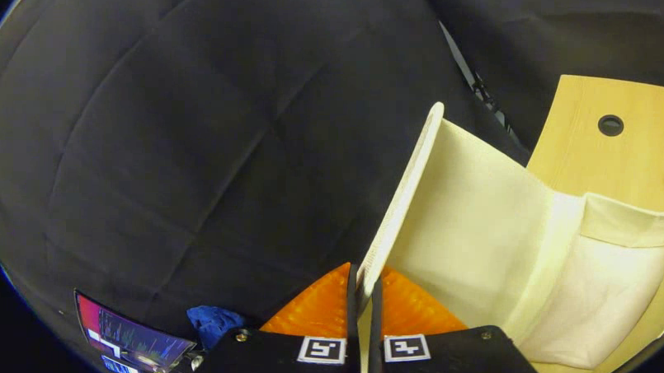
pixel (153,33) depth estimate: 38.3 cm
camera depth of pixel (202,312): 66.3 cm
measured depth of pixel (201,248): 60.8 cm
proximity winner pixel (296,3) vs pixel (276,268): pixel (296,3)
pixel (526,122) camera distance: 73.2 cm
